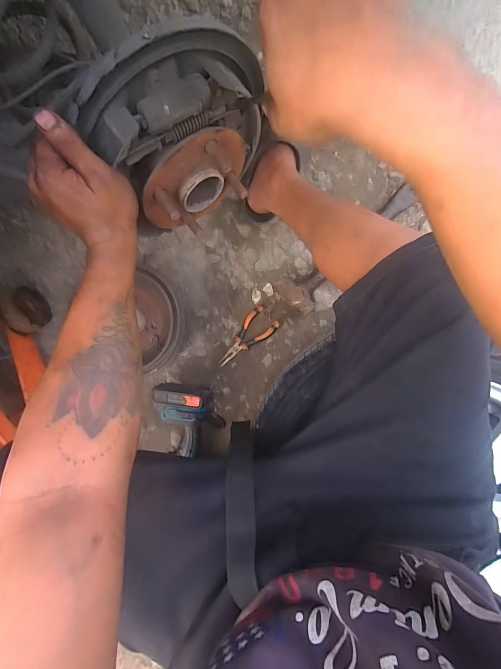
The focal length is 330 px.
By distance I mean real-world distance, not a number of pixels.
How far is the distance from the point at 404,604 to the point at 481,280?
220 mm

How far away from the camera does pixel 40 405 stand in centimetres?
24.8

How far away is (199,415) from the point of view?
2.079 feet

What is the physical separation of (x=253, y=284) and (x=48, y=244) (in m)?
0.46

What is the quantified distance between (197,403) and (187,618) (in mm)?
336

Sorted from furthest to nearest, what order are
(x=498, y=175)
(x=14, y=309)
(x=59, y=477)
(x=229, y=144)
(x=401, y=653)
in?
(x=14, y=309) > (x=229, y=144) > (x=59, y=477) > (x=401, y=653) > (x=498, y=175)

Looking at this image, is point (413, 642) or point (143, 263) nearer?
point (413, 642)

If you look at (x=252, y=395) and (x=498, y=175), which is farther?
(x=252, y=395)

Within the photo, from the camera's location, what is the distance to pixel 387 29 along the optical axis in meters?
0.15

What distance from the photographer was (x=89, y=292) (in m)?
0.29

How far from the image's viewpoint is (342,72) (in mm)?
153

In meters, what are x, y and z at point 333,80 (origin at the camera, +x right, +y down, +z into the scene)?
(0.040, -0.122, 0.157)

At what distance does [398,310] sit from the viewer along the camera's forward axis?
34.9 cm

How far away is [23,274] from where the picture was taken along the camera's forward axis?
2.434 ft

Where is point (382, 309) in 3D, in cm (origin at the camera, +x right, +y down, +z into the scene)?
(14.6, -2.7, 36.1)

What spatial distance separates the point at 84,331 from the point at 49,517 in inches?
5.44

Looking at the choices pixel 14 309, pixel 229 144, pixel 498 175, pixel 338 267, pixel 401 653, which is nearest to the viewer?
pixel 498 175

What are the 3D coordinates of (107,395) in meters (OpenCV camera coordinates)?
(-0.114, 0.048, 0.259)

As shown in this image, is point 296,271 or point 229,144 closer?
point 229,144

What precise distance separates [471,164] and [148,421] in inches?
28.04

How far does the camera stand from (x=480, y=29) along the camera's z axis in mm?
625

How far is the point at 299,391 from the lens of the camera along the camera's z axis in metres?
0.49

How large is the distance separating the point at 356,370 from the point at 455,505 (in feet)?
0.53
